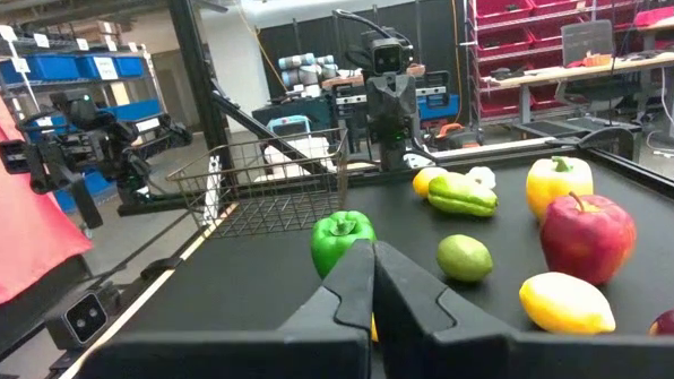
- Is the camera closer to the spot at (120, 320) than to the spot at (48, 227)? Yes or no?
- Yes.
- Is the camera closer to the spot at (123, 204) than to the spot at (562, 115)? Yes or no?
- Yes.
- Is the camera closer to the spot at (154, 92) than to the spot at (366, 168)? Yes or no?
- No.
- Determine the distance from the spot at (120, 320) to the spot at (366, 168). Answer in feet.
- Around 1.7ft.
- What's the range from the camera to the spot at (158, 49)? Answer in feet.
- Around 14.5ft.
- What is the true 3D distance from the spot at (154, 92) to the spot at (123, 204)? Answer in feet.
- Around 13.3ft.
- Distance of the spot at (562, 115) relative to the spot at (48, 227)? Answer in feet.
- Around 14.5ft.
